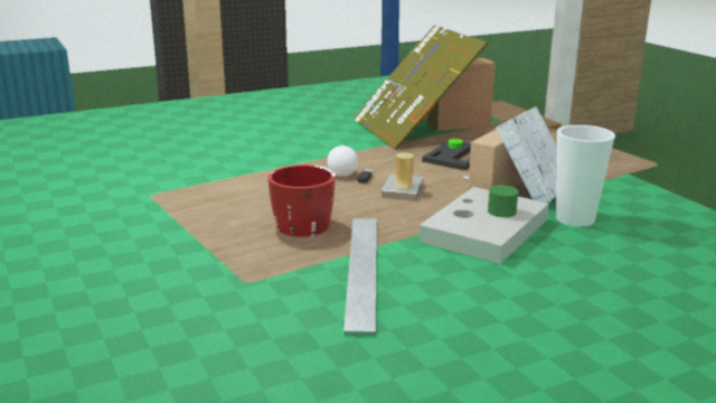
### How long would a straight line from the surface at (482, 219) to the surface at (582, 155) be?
14 centimetres.

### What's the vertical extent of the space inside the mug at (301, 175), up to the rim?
6 centimetres.

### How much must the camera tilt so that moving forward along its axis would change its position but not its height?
22 degrees.

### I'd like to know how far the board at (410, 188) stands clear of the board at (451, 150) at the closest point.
8 centimetres.

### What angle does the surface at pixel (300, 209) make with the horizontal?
84 degrees.

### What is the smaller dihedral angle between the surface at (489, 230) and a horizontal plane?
0 degrees.

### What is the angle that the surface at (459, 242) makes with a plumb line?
0 degrees.

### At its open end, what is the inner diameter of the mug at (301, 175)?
7 centimetres.

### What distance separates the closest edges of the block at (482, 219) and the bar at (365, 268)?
5 centimetres.

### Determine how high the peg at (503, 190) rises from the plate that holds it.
3 centimetres.

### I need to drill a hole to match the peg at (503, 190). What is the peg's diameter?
3 centimetres.

